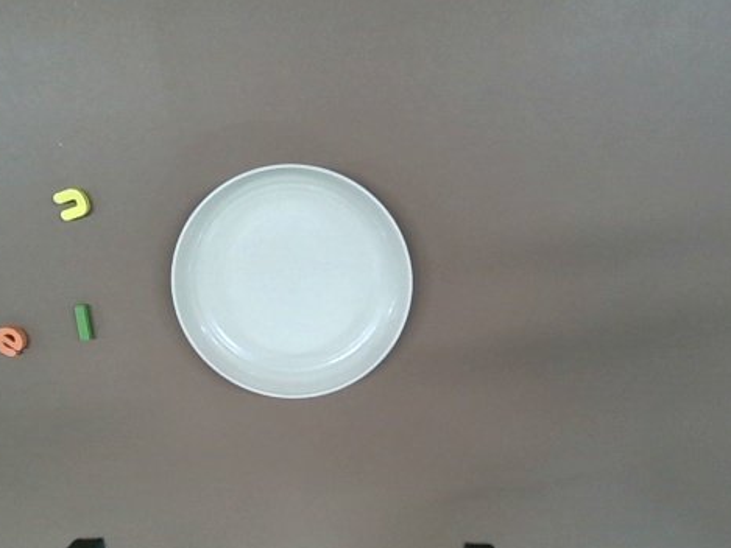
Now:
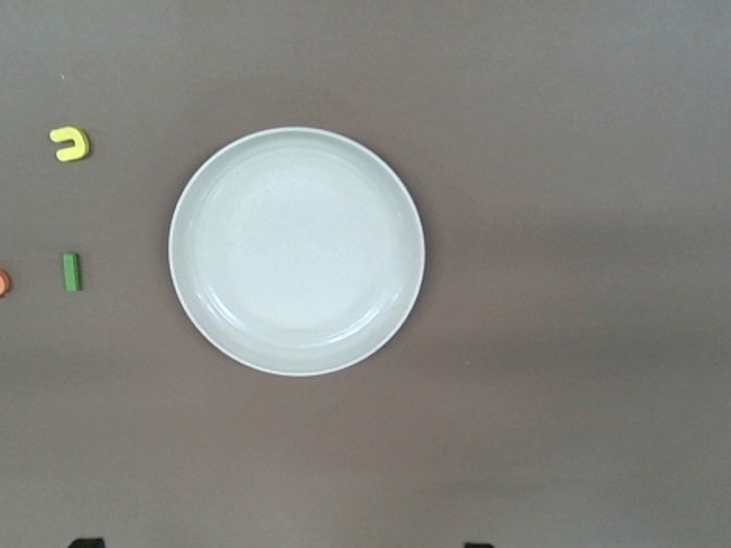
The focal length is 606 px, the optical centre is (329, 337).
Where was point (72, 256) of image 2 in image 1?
[83, 307]
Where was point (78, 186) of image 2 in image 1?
[83, 242]
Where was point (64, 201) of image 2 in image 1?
[71, 257]
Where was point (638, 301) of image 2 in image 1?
[622, 291]
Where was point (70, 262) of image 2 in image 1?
[82, 313]
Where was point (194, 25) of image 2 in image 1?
[175, 84]
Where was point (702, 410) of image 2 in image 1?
[701, 390]
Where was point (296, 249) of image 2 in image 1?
[291, 278]
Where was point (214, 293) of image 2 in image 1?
[218, 328]
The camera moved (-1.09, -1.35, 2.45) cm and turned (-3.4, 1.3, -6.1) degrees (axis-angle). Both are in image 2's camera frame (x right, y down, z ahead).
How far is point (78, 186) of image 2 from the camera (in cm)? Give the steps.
Same point in image 1: (83, 242)
Lens distortion: small
With the camera's turn undone = (83, 242) rotated by (3.4, -1.3, 6.1) degrees = (77, 177)
Disparity in y = 177 − 186 = -9 px, too small to triangulate
Depth ≈ 47.1 cm
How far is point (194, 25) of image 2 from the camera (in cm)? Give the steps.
Same point in image 1: (175, 84)
Lens distortion: small
With the camera's turn undone = (175, 84) rotated by (3.4, -1.3, 6.1) degrees = (186, 23)
Disparity in x = 186 − 194 = -8 px, too small to triangulate
Depth ≈ 42.8 cm
